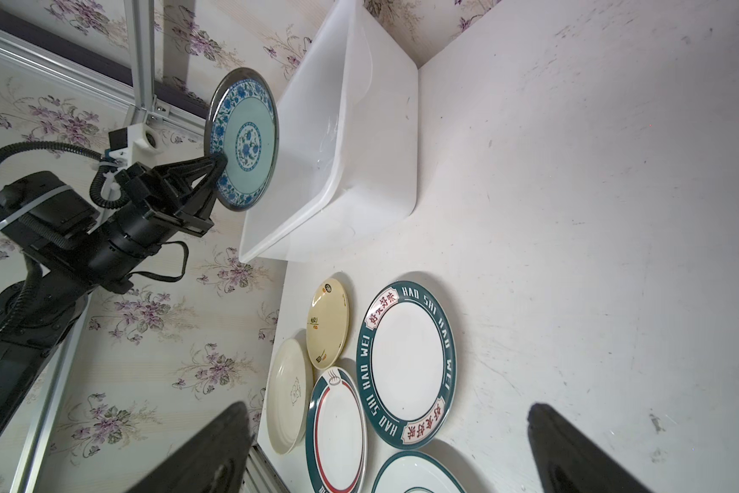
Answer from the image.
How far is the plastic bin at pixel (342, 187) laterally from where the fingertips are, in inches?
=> 1.9 inches left
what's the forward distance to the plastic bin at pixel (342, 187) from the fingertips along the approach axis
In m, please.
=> 0.255 meters
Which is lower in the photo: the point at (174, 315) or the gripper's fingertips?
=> the gripper's fingertips
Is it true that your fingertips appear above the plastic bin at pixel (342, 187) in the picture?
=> no
